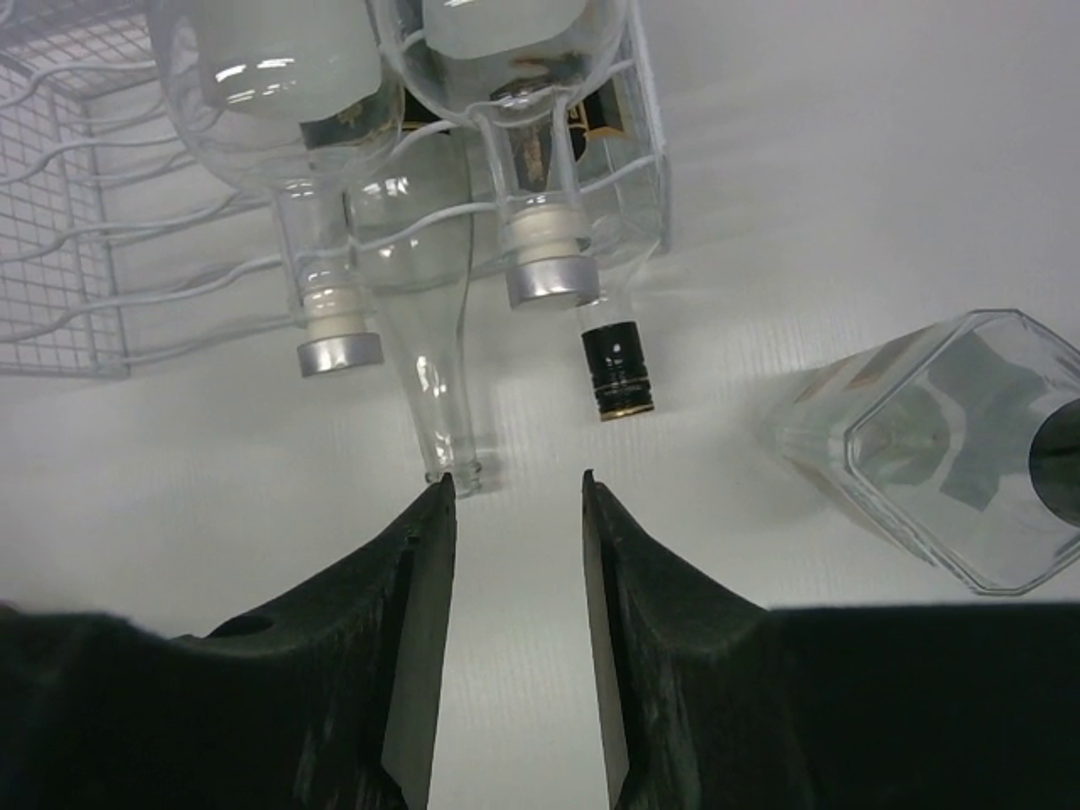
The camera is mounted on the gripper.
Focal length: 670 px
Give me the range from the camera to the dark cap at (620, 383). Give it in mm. From the lens, the dark cap at (620, 383) is about 334 mm away.
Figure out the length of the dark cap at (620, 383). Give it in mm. In real life, the dark cap at (620, 383) is about 47 mm long.
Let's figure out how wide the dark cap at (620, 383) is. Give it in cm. Edge to edge, the dark cap at (620, 383) spans 2.7 cm.
